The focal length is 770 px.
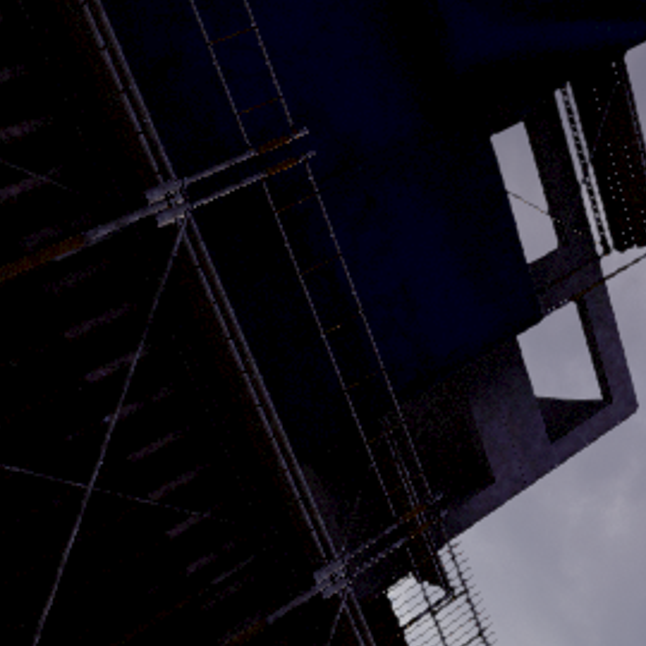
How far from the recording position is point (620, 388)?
19.5 metres

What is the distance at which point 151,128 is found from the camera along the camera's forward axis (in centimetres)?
688

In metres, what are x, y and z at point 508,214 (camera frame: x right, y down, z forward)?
(3.39, -1.87, 15.33)

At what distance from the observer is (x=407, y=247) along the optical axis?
1420 centimetres

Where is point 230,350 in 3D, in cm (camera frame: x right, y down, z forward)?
(-88, 30, 717)

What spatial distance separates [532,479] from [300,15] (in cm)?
1101

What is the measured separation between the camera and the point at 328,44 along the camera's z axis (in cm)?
1356

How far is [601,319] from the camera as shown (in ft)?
62.8

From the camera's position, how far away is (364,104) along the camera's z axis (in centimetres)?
1387

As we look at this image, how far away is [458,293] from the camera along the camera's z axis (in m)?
14.8

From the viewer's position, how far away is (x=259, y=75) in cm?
1286

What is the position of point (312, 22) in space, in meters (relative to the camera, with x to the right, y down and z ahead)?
(-0.25, -4.64, 13.41)

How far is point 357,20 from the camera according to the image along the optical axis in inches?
547
